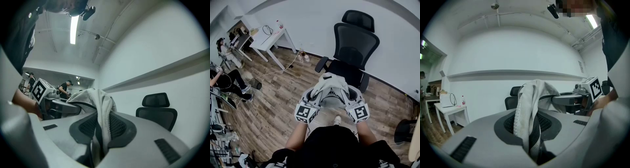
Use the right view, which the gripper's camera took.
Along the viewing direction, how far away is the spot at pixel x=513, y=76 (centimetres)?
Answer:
Roughly 96.2 centimetres
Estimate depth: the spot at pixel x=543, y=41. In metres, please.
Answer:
Roughly 1.078 metres
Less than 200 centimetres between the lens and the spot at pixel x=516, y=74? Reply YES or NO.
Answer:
YES
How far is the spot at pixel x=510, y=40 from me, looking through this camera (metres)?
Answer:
Roughly 0.875 metres
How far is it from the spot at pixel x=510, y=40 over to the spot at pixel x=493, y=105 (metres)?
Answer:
Roughly 1.418 metres
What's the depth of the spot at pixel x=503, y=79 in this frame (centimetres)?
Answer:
Roughly 91.6 centimetres
